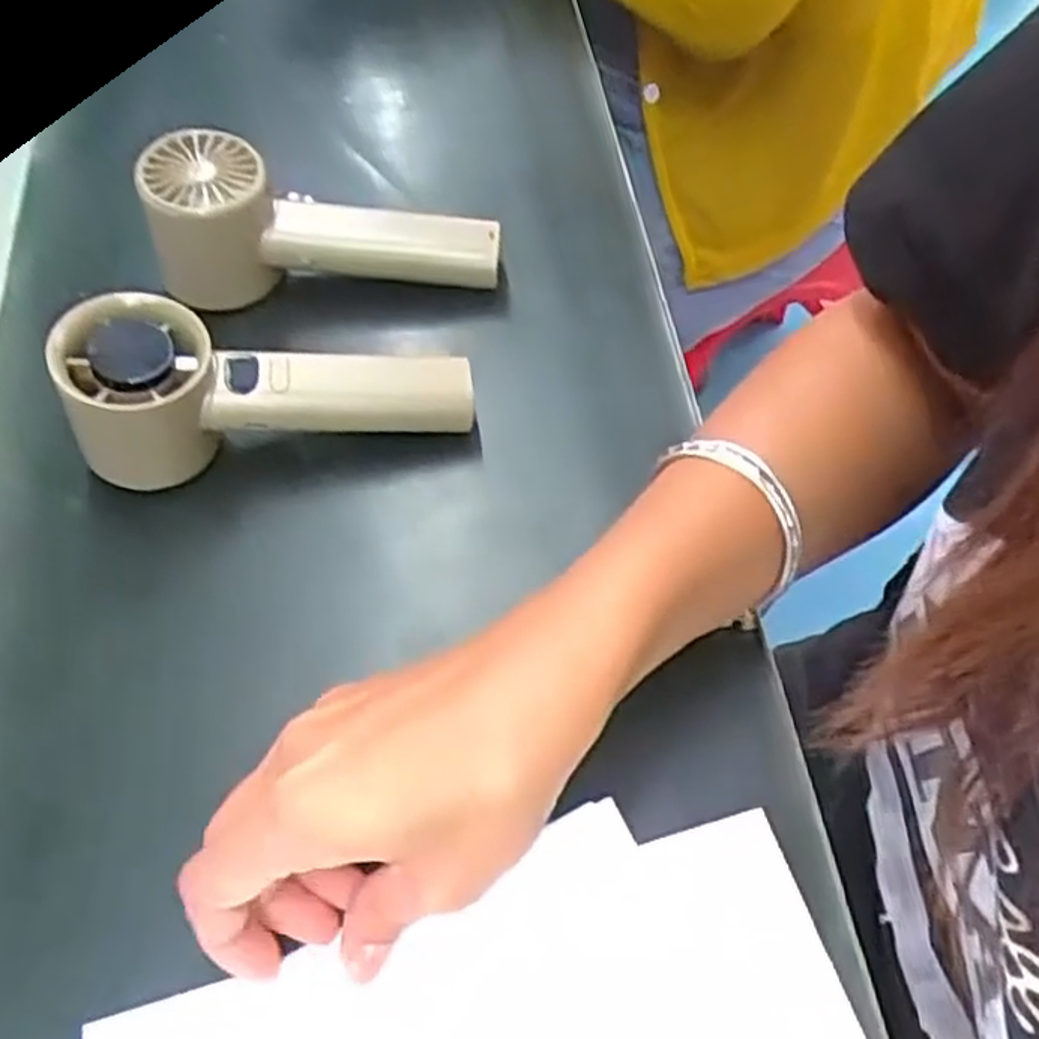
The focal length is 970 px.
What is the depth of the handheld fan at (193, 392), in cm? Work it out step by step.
Endpoints: (72, 433), (467, 360)
Actual size: about 16.4 cm
Apparent size = sqrt((467 - 72)^2 + (433 - 360)^2) = 402 px
Depth = focal length * actual size / apparent size = 970 * 16.4 / 402 = 39.6 cm
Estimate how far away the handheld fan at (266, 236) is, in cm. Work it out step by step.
Endpoints: (148, 226), (501, 226)
Actual size: about 16.4 cm
Apparent size = 501 - 148 = 353 px
Depth = focal length * actual size / apparent size = 970 * 16.4 / 353 = 45.1 cm
